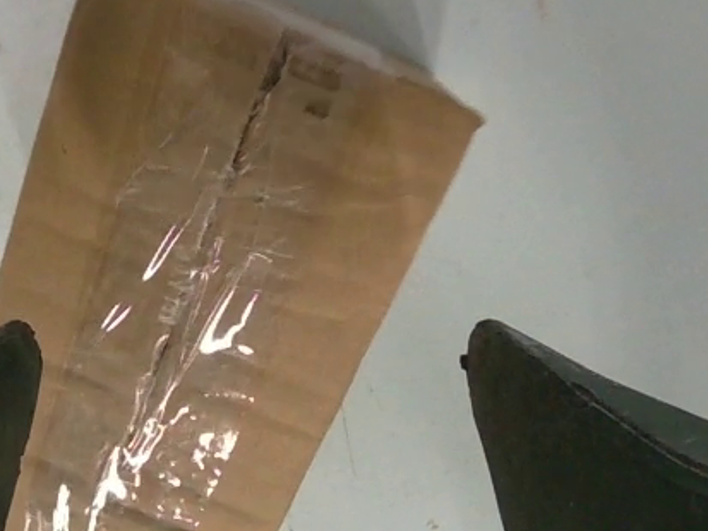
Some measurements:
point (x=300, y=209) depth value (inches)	6.9
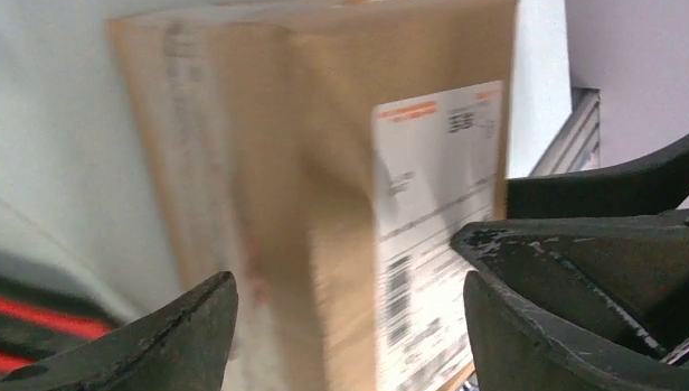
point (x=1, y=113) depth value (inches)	6.2
